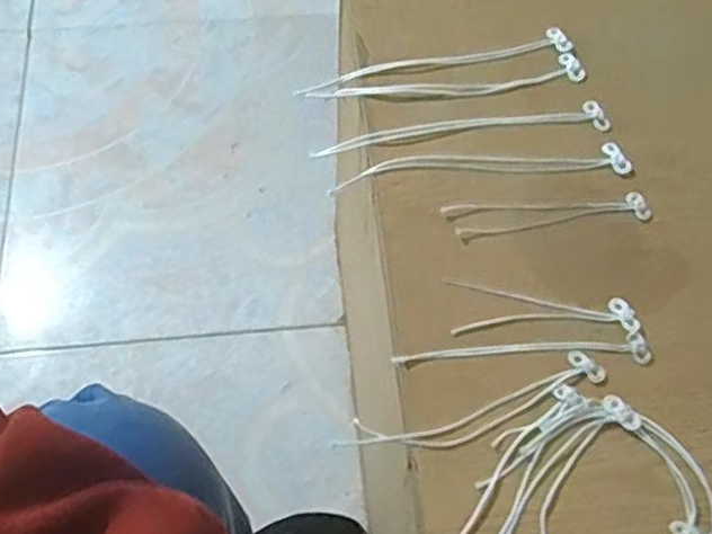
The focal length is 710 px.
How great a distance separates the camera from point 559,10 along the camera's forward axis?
54.2 centimetres

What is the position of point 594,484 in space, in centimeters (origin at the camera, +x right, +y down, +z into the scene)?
(12.7, 11.6, 38.1)

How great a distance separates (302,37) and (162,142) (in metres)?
0.266

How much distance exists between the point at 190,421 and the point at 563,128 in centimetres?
51.8

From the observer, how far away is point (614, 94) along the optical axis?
504mm

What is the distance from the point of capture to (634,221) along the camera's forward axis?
0.458 meters

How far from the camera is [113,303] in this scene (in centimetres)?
85.5

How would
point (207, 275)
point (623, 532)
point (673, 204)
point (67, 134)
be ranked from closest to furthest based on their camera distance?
point (623, 532) < point (673, 204) < point (207, 275) < point (67, 134)

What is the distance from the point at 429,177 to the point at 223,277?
46.0cm

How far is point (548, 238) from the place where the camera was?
0.451m

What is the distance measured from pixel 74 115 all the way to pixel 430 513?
32.19 inches

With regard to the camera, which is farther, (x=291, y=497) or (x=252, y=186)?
(x=252, y=186)

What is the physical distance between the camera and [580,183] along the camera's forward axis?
0.470m

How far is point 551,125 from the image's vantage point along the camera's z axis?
493 mm

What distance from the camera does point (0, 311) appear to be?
841 millimetres

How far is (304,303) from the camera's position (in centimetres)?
85.8

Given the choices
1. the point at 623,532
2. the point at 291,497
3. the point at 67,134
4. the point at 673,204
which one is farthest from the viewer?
the point at 67,134

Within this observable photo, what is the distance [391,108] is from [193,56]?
0.633 metres

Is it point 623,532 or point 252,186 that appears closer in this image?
point 623,532

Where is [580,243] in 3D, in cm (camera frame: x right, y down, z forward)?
(14.1, -1.4, 44.9)

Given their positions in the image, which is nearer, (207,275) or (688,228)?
(688,228)

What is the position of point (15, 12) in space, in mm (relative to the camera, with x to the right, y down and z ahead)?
(-507, -378, 1057)

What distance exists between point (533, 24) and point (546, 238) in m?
0.186
